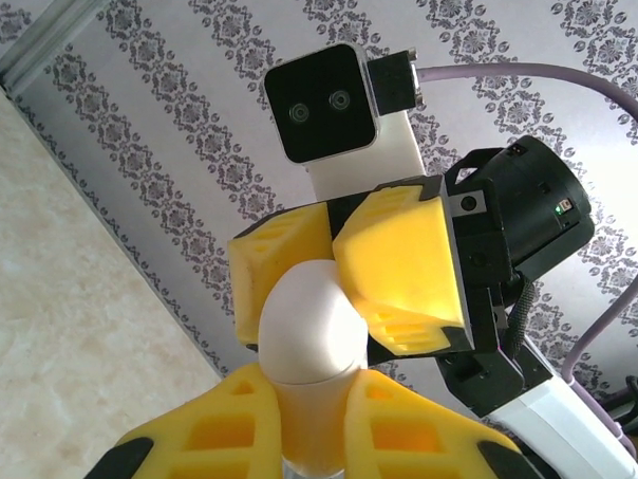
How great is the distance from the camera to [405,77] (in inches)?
6.78

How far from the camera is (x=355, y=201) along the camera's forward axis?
6.79 inches

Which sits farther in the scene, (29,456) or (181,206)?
(181,206)

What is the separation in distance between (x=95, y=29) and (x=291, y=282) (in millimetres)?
760

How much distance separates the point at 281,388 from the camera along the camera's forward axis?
84mm

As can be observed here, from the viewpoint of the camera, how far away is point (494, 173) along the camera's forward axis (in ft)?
0.748

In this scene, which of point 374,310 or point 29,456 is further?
point 29,456

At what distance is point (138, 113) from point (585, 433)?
0.720 meters

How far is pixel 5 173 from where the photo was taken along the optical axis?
0.544 m

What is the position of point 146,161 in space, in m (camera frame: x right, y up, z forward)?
(-0.294, 0.133, 0.701)

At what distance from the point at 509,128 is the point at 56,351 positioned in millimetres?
663

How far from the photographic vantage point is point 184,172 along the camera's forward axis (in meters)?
0.696

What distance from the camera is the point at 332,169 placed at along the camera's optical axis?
18.9 centimetres

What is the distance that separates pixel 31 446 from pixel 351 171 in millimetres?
413

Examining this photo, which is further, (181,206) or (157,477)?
(181,206)

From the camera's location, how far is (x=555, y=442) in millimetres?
317

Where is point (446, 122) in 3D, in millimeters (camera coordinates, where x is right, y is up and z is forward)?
(189, 174, 621)

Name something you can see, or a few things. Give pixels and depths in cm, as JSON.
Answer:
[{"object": "case", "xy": [307, 335], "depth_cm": 8.5}]
